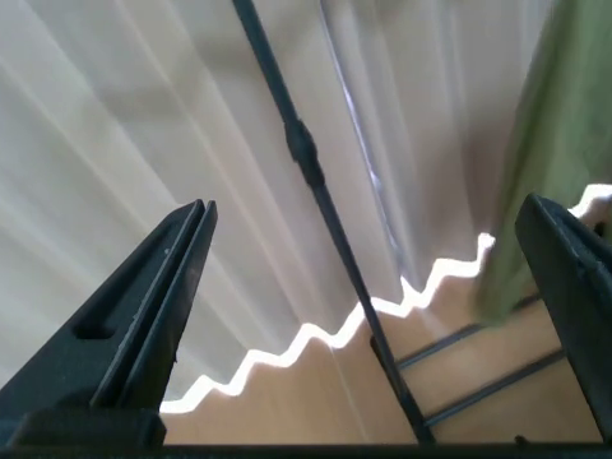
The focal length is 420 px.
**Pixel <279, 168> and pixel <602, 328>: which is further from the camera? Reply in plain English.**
In this photo, of pixel <279, 168> and pixel <602, 328>, the more distant one is pixel <279, 168>.

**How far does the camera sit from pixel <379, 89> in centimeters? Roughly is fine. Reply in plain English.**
From the lens, pixel <379, 89> is about 76cm away.

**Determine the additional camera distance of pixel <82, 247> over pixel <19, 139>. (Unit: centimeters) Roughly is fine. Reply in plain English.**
Along the depth axis, pixel <82, 247> lies beyond pixel <19, 139> by 15cm.

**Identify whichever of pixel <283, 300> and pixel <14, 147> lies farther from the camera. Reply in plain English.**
Looking at pixel <283, 300> and pixel <14, 147>, the one further back is pixel <283, 300>.

